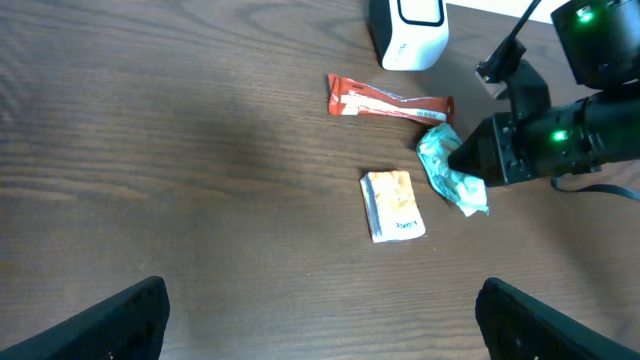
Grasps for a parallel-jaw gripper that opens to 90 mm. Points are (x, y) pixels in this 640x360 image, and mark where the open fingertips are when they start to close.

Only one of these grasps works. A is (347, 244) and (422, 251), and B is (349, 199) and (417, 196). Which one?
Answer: B

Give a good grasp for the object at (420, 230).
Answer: [[349, 199], [420, 211]]

